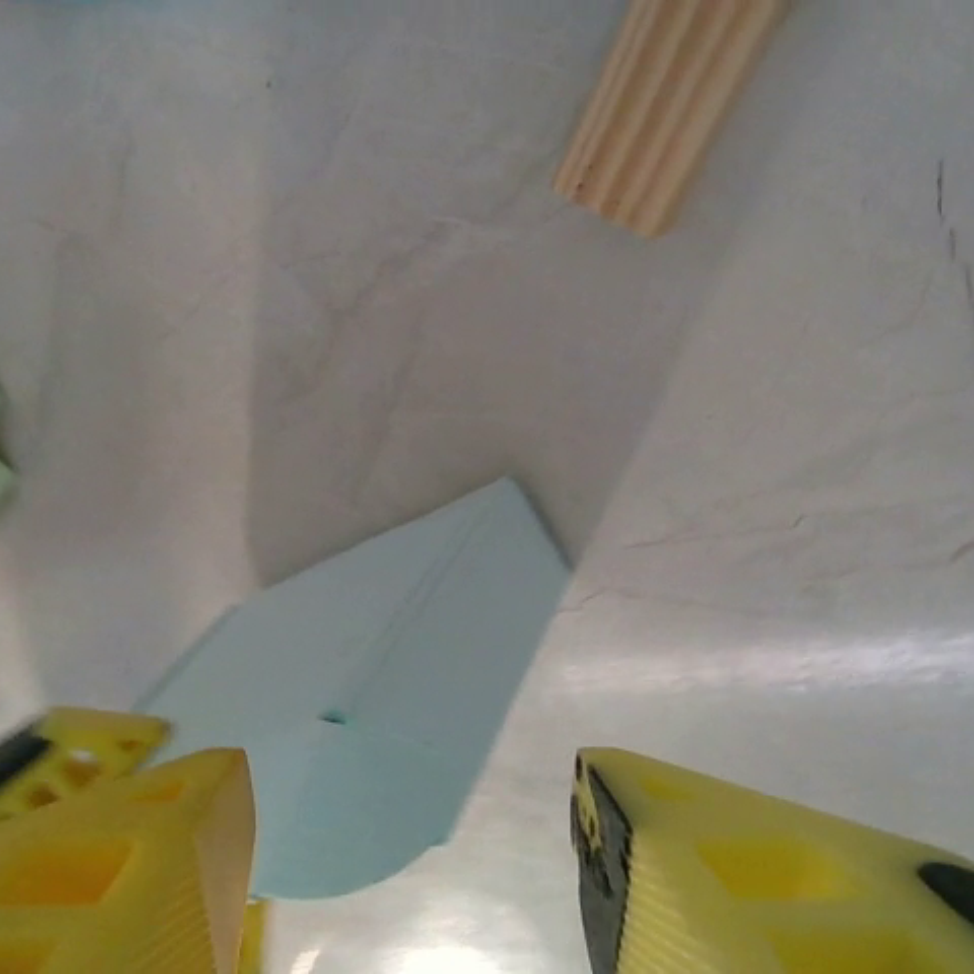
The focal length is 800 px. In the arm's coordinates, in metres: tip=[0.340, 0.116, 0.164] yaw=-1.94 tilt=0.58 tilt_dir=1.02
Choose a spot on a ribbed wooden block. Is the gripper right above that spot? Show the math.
Ribbed wooden block: at (678, 65)
Going straight down, the gripper lands at: (718, 446)
Gap right in the image ~ -0.014 m
Gap up in the image ~ 0.090 m
Image right, in the arm's axes = (cos(yaw), sin(yaw)) = (cos(-1.94), sin(-1.94)) = (-0.361, -0.933)
Image up, in the arm's axes = (-sin(yaw), cos(yaw)) = (0.933, -0.361)
Move = gap right * image right + gap up * image up = -0.014 * (-0.361, -0.933) + 0.090 * (0.933, -0.361) = (0.089, -0.019) m
New position = tip + move = (0.340, 0.116) + (0.089, -0.019) = (0.429, 0.097) m
Length of the move = sqrt(0.089**2 + (-0.019)**2) = 0.091 m
Lined up (within 0.02 m)? 0.091 >= 0.02, so no
